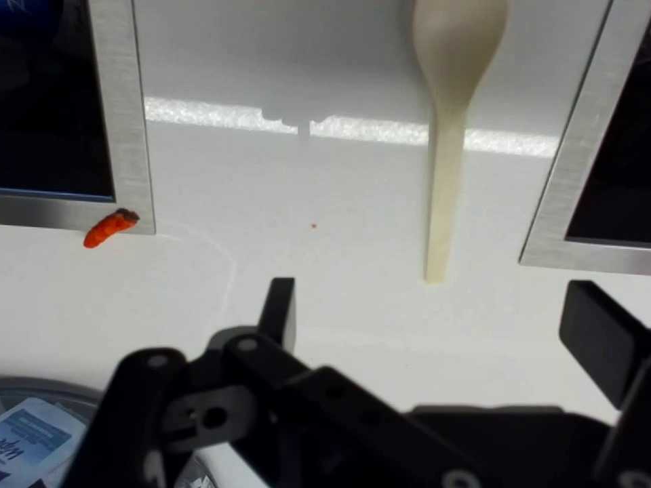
Question: distance camera the spot at x=615, y=114
Answer in inches. Digits only.
Answer: 8.2

Question: Estimate depth: the spot at x=534, y=322. Answer in inches. Digits only.
Answer: 10.5

Question: The spot at x=306, y=316 is how far from the camera? Answer in inches. Digits only.
Answer: 10.4

